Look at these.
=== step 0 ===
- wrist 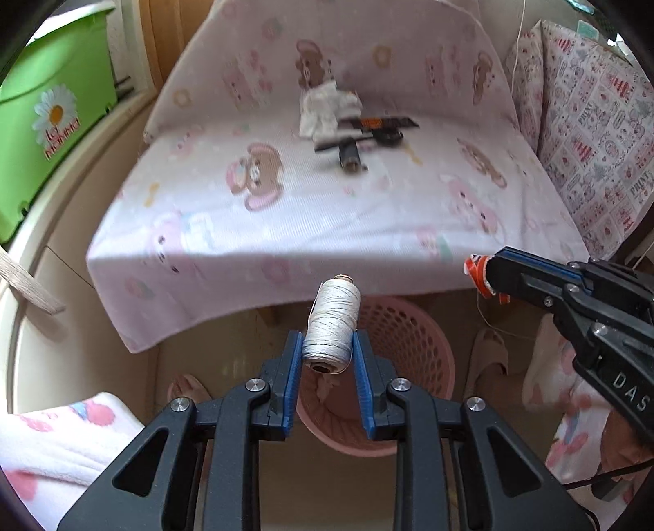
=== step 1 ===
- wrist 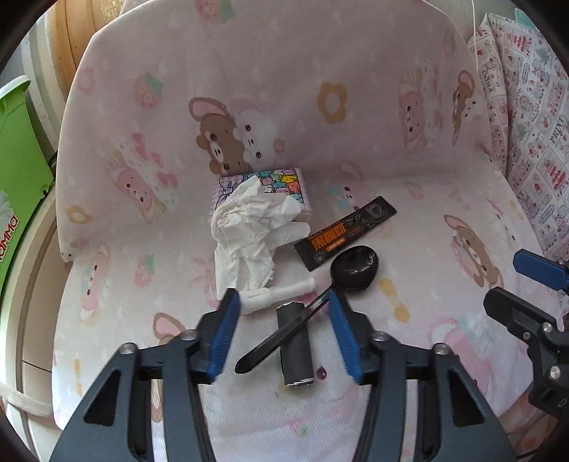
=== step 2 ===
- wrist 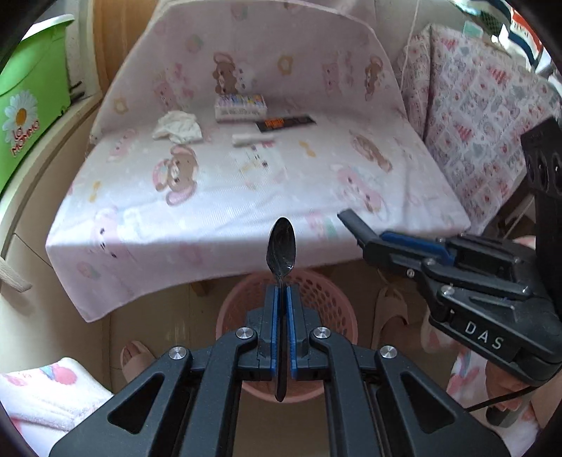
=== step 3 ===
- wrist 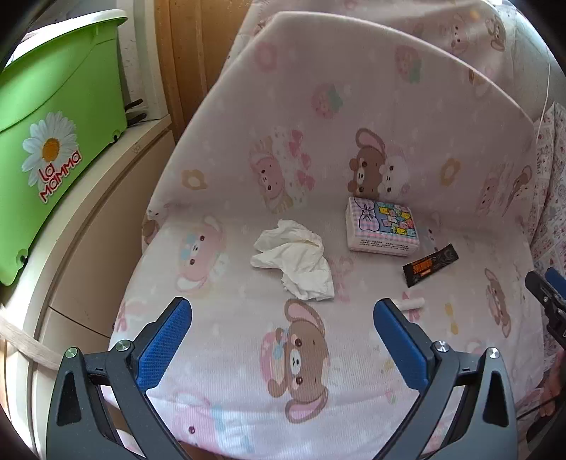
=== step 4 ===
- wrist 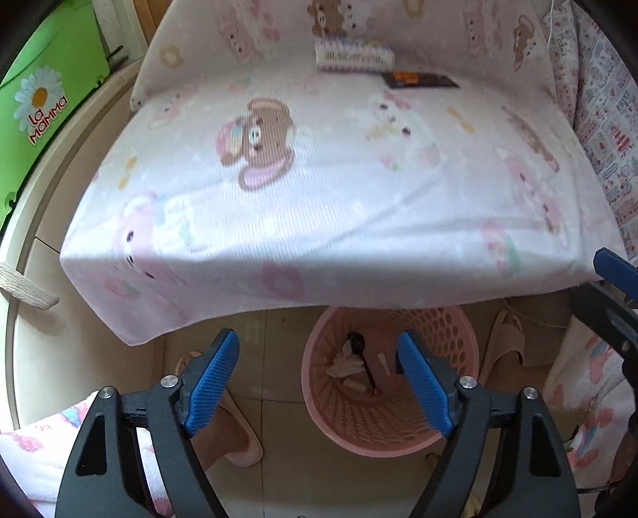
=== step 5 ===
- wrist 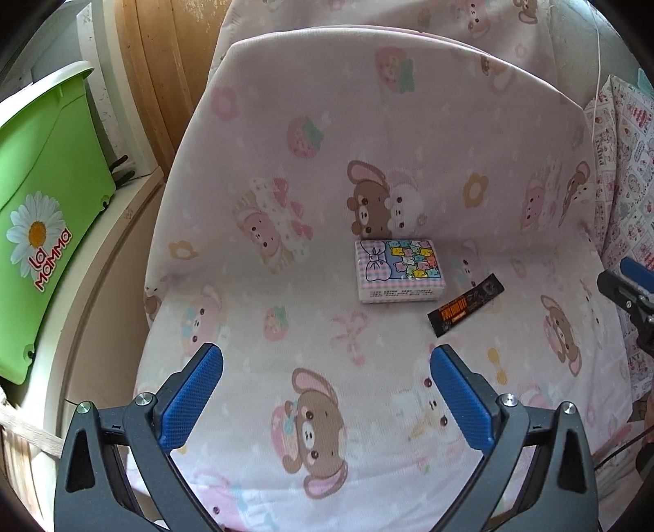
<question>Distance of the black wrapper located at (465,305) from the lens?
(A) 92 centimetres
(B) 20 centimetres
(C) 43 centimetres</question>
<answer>B</answer>
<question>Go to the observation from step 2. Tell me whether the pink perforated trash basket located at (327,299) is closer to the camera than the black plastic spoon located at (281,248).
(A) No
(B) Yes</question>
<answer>A</answer>
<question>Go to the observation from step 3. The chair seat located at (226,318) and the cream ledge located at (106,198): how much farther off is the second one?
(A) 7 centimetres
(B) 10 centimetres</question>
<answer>B</answer>
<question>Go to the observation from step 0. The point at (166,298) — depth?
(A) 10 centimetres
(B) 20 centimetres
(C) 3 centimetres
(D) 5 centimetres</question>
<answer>B</answer>
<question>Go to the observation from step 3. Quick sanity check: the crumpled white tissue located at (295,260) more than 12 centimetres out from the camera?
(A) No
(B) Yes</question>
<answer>B</answer>
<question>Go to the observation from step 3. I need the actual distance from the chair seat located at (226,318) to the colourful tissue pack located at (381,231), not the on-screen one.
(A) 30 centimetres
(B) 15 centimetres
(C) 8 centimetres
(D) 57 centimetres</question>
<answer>B</answer>
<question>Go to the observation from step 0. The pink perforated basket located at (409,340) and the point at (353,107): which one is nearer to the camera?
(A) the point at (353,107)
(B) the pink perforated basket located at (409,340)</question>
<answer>A</answer>
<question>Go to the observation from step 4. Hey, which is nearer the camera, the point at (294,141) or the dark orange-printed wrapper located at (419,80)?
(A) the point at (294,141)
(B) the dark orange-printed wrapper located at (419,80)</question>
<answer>A</answer>
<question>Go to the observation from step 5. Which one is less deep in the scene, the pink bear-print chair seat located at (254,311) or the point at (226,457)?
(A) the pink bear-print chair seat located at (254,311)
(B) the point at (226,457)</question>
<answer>B</answer>
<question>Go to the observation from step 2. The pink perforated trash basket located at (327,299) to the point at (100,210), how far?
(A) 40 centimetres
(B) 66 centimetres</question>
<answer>A</answer>
